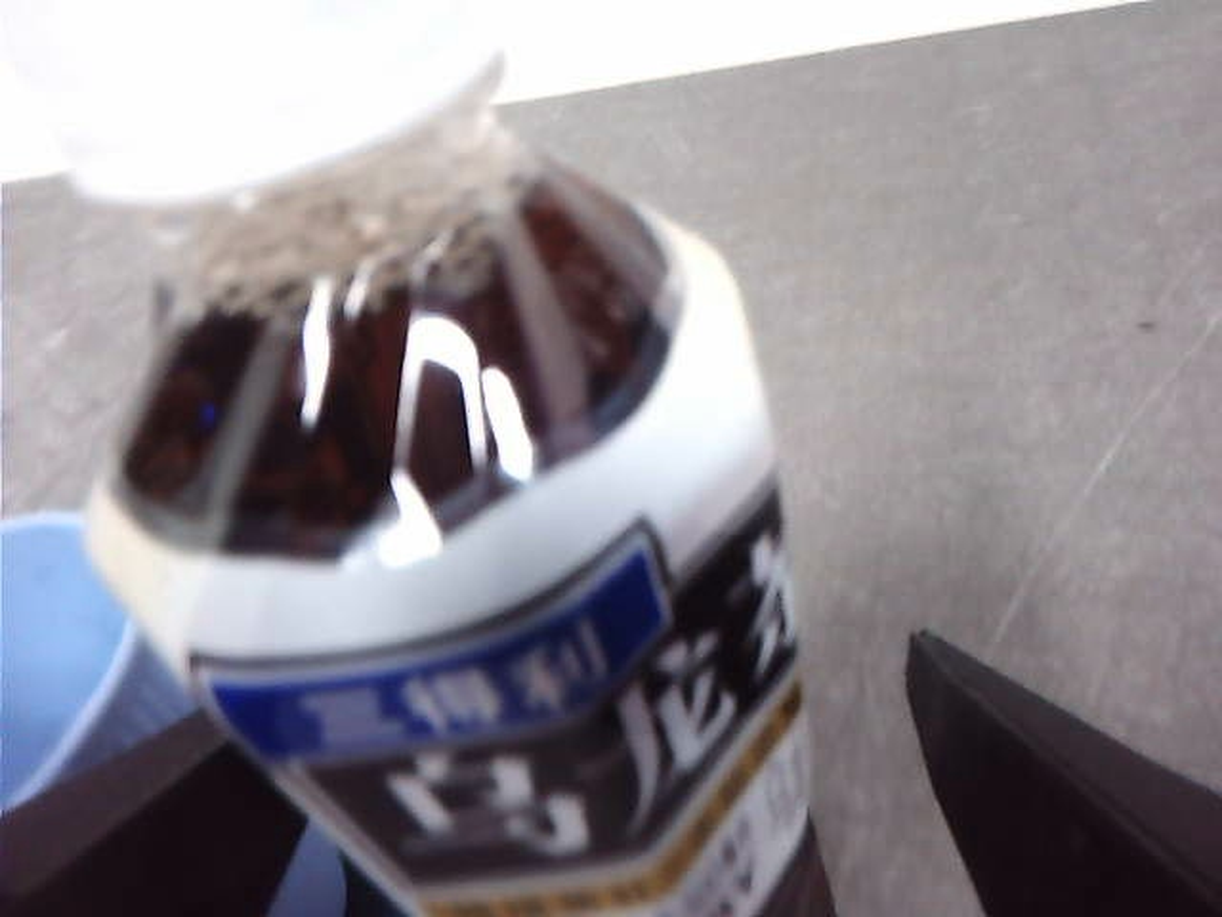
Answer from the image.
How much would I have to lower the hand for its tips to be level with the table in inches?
4.4 inches
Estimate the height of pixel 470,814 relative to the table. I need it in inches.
5.9 inches
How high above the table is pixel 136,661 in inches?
4.5 inches
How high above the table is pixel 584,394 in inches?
7.0 inches
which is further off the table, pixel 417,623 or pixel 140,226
pixel 417,623
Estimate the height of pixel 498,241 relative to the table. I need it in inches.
7.3 inches
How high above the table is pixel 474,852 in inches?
5.6 inches
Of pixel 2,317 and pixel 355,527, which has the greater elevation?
pixel 355,527
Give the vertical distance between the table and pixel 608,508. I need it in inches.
6.8 inches
